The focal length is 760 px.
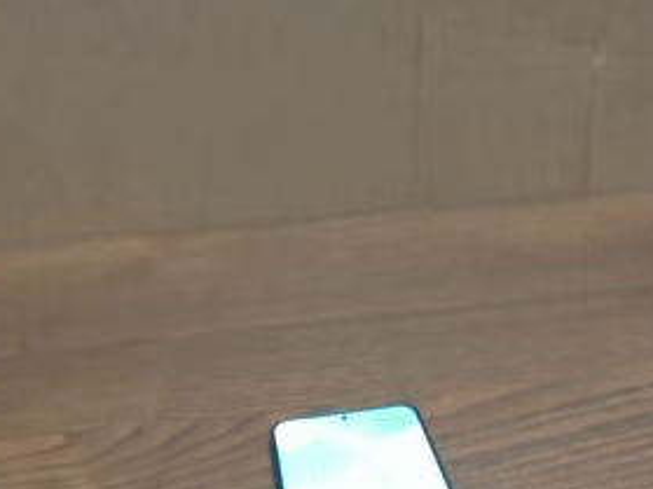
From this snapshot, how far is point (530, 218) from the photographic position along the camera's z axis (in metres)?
0.623

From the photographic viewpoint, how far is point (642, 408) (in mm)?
394

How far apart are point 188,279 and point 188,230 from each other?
0.089 m

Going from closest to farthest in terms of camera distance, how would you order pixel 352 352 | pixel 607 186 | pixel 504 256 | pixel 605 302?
pixel 352 352
pixel 605 302
pixel 504 256
pixel 607 186

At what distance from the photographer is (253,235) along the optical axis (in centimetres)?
61.0

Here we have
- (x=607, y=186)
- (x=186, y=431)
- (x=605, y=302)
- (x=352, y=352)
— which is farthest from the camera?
(x=607, y=186)

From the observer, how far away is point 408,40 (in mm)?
598

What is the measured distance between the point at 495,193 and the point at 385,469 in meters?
0.362

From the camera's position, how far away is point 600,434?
1.231 ft

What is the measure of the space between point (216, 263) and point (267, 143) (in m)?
0.110

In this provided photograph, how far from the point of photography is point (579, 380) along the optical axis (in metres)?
0.417

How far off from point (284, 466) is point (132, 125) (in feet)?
1.111

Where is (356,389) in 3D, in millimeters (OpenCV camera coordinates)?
(16, 81, 417)

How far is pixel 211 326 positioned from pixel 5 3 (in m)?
0.279

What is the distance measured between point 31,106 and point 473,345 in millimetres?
372

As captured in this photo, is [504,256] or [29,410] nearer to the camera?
[29,410]

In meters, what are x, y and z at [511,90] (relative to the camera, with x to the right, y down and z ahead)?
(0.147, -0.122, 0.623)

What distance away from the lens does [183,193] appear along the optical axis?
61.7 cm

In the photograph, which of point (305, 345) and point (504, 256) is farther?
point (504, 256)

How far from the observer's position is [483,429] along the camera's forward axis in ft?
1.253

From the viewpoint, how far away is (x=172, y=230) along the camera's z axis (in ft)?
2.053

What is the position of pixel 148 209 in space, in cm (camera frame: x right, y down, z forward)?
(-14.5, -2.7, 61.8)

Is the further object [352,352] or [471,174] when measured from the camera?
[471,174]
